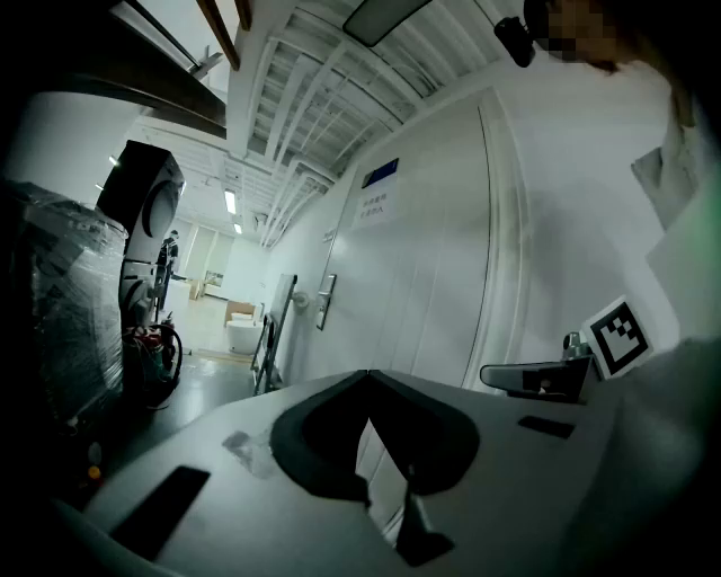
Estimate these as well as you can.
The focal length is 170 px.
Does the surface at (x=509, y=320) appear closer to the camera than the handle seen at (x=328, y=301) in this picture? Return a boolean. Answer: True
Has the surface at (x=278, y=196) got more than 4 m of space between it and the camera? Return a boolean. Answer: False
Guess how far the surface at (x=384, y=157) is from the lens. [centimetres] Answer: 93.2
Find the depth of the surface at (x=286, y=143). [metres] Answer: 1.234
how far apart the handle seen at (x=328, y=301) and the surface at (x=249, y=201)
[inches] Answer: 141.3
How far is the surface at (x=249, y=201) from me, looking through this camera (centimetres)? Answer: 301.6
